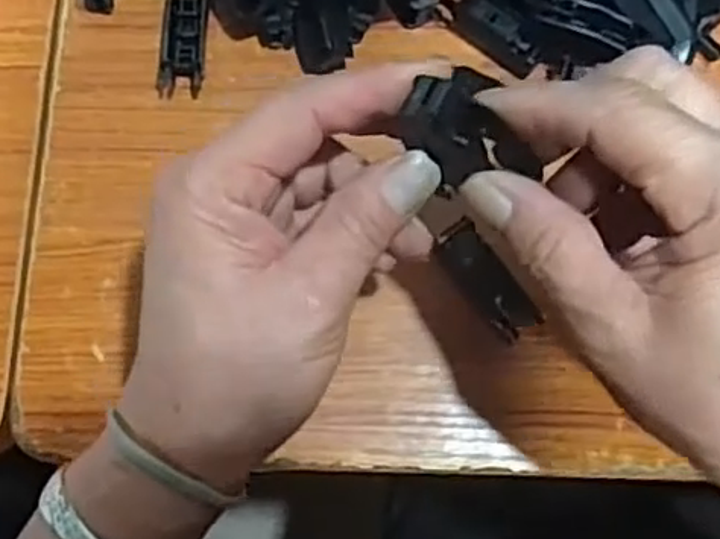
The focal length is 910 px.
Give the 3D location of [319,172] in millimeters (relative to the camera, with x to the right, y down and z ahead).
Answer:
(-14, -33, 302)

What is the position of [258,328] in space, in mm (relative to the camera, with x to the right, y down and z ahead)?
(-28, 16, 255)

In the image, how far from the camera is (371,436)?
1.134 feet

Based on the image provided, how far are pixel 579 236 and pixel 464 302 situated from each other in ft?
0.330

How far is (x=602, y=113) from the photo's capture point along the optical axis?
0.244m

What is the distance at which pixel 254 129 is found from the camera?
26.3 centimetres

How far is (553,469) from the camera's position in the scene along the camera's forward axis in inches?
13.55

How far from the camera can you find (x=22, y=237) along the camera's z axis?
0.359 meters

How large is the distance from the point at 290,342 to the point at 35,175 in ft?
0.543

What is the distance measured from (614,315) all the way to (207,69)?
20.9 cm

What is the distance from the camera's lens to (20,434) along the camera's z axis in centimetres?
34.2

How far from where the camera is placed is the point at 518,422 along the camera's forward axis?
34.7cm

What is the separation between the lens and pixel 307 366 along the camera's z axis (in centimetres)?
26.4

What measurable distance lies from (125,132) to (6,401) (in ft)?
0.380

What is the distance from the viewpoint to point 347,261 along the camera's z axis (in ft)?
0.882

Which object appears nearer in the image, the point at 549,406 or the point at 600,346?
the point at 600,346

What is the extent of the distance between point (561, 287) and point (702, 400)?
4.5 cm

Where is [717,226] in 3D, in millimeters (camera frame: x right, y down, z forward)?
(87, -11, 230)

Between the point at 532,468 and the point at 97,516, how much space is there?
0.159 m
